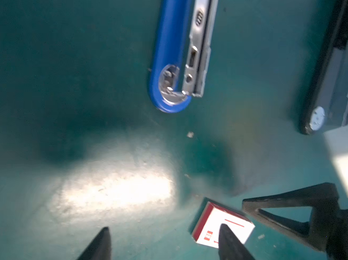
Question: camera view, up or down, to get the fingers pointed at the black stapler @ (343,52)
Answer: up

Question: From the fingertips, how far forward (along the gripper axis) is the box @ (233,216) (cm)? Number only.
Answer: 7.5

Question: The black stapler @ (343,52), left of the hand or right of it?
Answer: right

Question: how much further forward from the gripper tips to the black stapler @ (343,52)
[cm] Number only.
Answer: 16.1

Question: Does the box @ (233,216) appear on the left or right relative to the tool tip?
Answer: right

